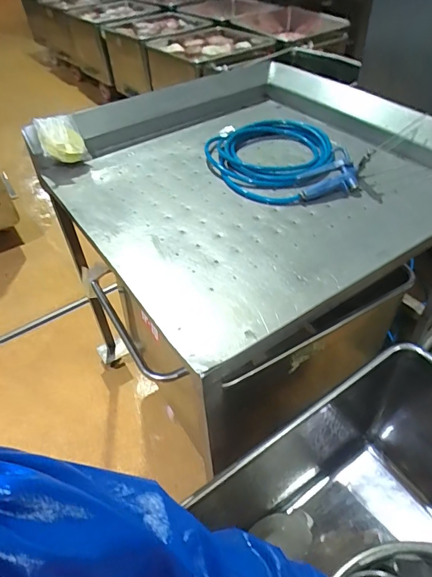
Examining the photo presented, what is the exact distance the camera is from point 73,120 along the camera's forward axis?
3.481 feet

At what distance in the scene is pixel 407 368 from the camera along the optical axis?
89.4cm

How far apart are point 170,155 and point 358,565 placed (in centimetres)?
99.5

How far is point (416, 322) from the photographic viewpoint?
123.0cm

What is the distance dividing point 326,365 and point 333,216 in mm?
478

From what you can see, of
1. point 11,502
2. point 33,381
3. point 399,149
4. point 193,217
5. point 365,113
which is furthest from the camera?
point 33,381

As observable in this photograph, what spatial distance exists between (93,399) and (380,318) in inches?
44.22

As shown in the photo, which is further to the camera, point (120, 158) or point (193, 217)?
point (120, 158)

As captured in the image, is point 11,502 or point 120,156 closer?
point 11,502

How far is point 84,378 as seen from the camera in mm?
1647

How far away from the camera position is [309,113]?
1.423 metres

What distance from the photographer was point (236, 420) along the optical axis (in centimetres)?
117.2

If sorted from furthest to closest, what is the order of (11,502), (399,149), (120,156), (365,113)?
1. (365,113)
2. (120,156)
3. (399,149)
4. (11,502)

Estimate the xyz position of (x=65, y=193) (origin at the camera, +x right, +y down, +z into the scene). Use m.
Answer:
(-0.388, -0.245, 1.049)

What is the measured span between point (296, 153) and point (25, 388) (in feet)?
4.529

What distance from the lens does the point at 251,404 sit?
3.840ft

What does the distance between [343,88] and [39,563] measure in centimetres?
151.1

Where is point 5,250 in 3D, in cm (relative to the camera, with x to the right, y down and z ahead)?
(-110.7, -20.0, 213.5)

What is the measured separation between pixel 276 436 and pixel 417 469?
0.917 m

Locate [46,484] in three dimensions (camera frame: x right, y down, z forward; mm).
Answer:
(-103, 119, 247)

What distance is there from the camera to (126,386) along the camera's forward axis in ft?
5.263

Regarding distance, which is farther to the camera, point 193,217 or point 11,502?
point 193,217

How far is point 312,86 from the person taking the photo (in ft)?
4.494
